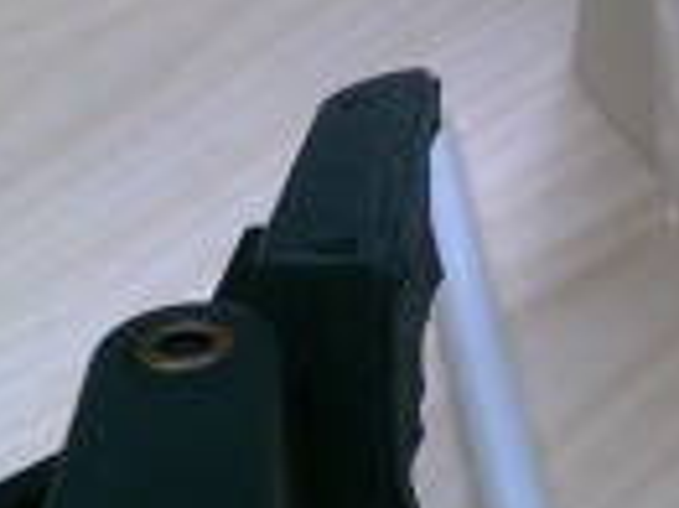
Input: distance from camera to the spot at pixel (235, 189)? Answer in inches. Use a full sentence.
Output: In camera coordinates, the spot at pixel (235, 189) has a depth of 10.5in.
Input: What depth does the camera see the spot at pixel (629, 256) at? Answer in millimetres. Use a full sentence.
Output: The camera is separated from the spot at pixel (629, 256) by 252mm.
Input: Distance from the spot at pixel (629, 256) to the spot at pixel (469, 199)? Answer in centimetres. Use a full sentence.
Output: Measured in 3D, the distance from the spot at pixel (469, 199) to the spot at pixel (629, 256) is 3.9cm.
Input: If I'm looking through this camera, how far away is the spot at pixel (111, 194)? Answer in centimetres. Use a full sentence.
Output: The distance between the lens and the spot at pixel (111, 194) is 26.7cm.
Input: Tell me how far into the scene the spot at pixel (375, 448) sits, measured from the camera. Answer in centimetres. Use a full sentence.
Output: The z-distance from the camera to the spot at pixel (375, 448) is 8.2cm.
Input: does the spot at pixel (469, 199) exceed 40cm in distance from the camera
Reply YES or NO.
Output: NO.
